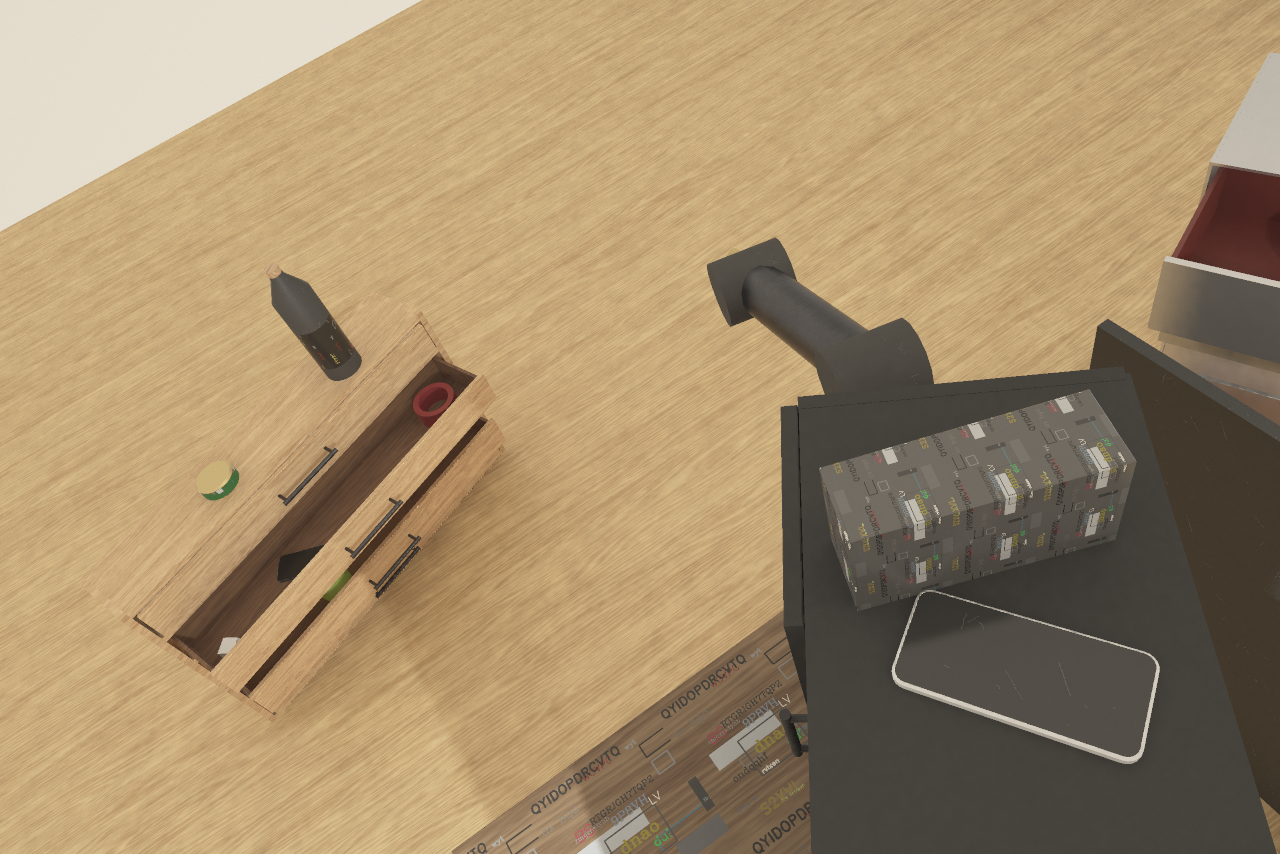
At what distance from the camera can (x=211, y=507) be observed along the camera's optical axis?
2004 mm

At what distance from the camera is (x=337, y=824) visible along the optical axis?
2102mm

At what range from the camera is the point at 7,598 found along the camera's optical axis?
2779 millimetres

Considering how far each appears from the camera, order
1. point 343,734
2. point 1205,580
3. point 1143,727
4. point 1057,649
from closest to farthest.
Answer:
1. point 1143,727
2. point 1057,649
3. point 1205,580
4. point 343,734

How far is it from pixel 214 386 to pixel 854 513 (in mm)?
2975

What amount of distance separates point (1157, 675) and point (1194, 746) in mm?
44

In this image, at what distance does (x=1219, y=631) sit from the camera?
151.4cm

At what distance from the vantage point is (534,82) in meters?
3.800

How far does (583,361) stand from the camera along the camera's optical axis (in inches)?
109.62

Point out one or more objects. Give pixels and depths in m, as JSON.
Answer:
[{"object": "phone", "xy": [1029, 675], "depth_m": 0.600}]

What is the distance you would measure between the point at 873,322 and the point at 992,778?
2128 mm

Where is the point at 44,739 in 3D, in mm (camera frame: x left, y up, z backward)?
(1534, -805, -2439)

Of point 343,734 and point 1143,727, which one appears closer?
point 1143,727

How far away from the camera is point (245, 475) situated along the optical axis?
6.684 ft

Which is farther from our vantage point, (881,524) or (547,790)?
(547,790)

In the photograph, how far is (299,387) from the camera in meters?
2.168

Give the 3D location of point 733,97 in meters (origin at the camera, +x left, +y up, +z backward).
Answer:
(-0.336, 1.184, -3.401)

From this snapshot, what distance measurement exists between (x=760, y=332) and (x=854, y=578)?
6.881 ft
